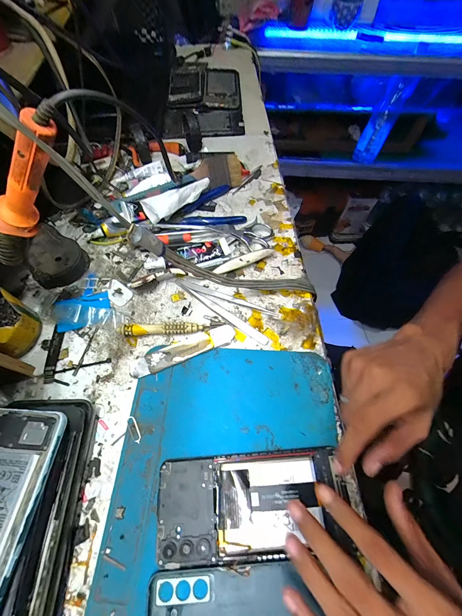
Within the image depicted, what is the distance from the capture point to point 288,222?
1.256 ft

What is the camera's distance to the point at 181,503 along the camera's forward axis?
22.0 centimetres

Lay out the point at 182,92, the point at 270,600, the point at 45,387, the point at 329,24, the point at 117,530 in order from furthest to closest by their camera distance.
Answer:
the point at 329,24 > the point at 182,92 > the point at 45,387 > the point at 117,530 > the point at 270,600

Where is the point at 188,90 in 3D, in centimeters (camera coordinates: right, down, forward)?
(-8.6, -44.0, 53.4)

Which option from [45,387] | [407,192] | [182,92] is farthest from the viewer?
[407,192]

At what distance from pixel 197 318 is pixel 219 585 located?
229 mm

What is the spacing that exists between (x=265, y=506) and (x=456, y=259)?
154.1 centimetres

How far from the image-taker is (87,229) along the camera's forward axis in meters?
0.38

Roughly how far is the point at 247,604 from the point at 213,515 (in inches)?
2.38

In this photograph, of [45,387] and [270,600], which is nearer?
[270,600]

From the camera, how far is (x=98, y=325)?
307mm

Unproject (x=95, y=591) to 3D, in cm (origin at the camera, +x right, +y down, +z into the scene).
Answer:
(-10.4, 21.7, 20.2)

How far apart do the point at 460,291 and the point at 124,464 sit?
404 mm

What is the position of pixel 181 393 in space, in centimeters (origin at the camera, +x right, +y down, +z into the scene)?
(-5.0, 8.7, 26.9)

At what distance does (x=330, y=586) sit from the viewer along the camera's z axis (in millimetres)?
161

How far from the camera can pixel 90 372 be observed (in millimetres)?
282

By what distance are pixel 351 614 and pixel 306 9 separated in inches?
50.67

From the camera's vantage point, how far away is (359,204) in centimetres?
124.6

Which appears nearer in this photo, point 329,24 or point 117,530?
point 117,530

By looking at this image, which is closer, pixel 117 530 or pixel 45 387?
pixel 117 530

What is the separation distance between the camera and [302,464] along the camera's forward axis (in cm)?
23.2

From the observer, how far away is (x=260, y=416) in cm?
25.8
